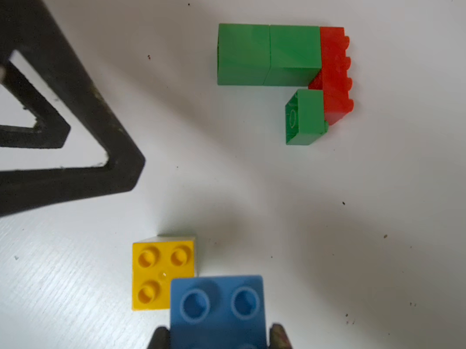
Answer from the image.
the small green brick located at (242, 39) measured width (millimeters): 40
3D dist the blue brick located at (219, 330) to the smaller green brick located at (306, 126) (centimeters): 16.4
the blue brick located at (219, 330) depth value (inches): 3.4
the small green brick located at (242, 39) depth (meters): 0.222
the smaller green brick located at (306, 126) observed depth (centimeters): 21.4
